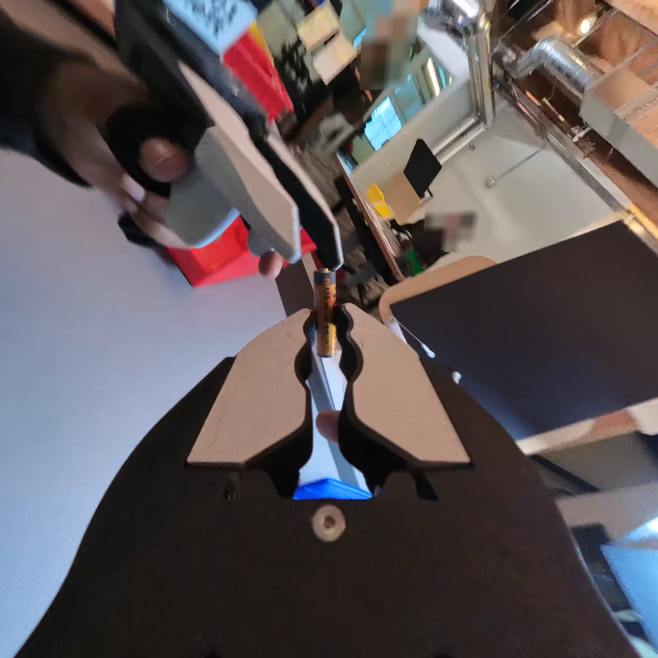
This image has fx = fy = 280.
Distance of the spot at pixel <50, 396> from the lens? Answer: 22.0cm
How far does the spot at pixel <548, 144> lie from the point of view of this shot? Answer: 400.2cm
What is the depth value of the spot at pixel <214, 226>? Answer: 12.0cm
